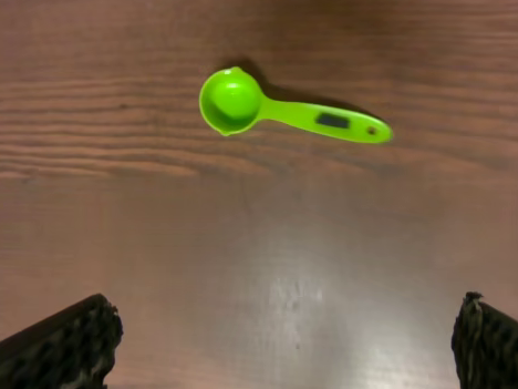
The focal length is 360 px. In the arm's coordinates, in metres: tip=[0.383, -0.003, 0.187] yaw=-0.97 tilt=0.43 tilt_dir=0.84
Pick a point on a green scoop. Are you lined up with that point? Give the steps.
Green scoop: at (263, 109)
Where the gripper would land: (314, 227)
Offset right in the picture ≈ -0.037 m
Offset up in the picture ≈ 0.089 m
Picture right, in the arm's axes = (cos(yaw), sin(yaw)) = (cos(-0.97), sin(-0.97)) = (0.565, -0.825)
Picture up, in the arm's axes = (-sin(yaw), cos(yaw)) = (0.825, 0.565)
Move = offset right × picture right + offset up × picture up = -0.037 × (0.565, -0.825) + 0.089 × (0.825, 0.565) = (0.053, 0.081) m
Target = tip + move = (0.383, -0.003) + (0.053, 0.081) = (0.436, 0.078) m
Distance to move = √(0.053² + 0.081²) = 0.097 m
Lined up (within 0.02 m)? 0.097 ≥ 0.02, so no
